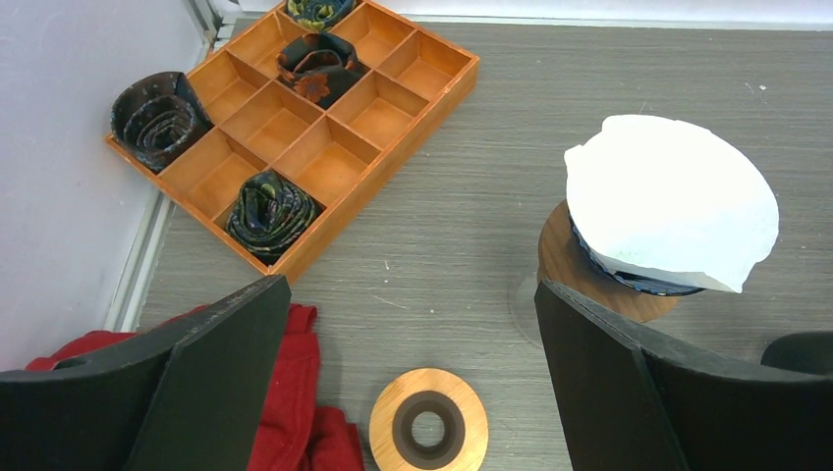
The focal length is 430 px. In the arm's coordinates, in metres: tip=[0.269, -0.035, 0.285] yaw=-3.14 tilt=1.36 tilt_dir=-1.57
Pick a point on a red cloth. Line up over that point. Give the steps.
Red cloth: at (305, 439)
Where the gripper would land: (412, 392)
Error right in the picture ≈ -0.085 m
Error up in the picture ≈ -0.038 m
Picture right, in the arm's axes = (cos(yaw), sin(yaw)) = (cos(-3.14), sin(-3.14)) = (-1.000, -0.002)
Picture up, in the arm's axes = (-sin(yaw), cos(yaw)) = (0.002, -1.000)
Move = error right × picture right + error up × picture up = -0.085 × (-1.000, -0.002) + (-0.038) × (0.002, -1.000) = (0.085, 0.038) m
Goal = tip + move = (0.269, -0.035) + (0.085, 0.038) = (0.354, 0.003) m
Distance to move = √(0.085² + 0.038²) = 0.093 m
Already lined up (within 0.02 m)? 0.093 ≥ 0.02, so no
